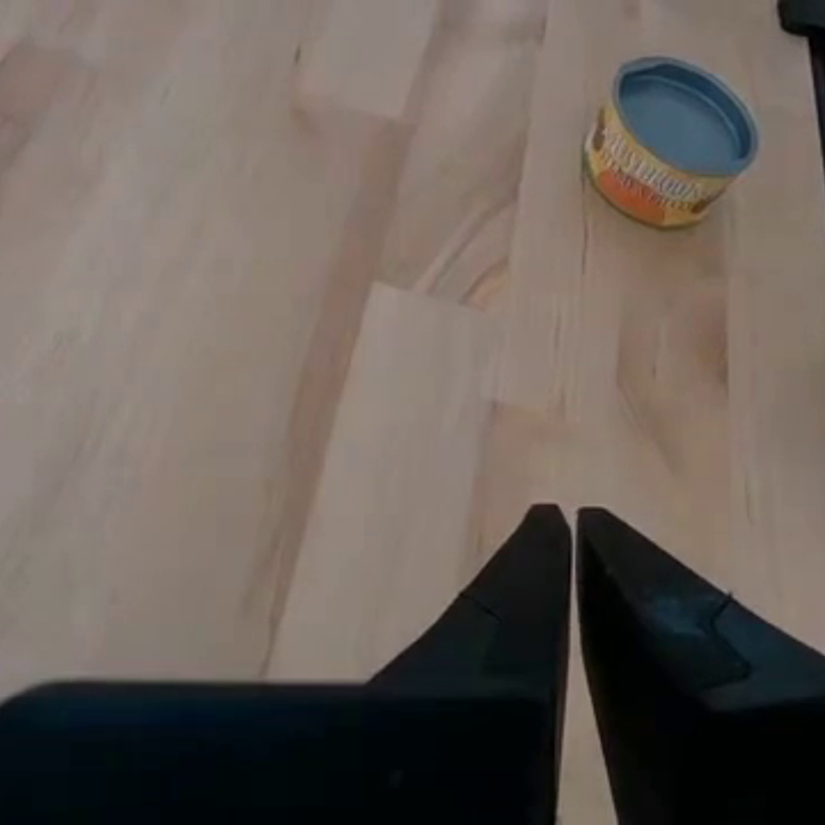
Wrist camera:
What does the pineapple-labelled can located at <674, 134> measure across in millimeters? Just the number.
59

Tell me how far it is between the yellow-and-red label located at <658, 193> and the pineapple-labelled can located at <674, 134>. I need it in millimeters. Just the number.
26

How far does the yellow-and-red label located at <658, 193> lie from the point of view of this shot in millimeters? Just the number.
298

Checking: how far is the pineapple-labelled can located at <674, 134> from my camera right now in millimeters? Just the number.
299

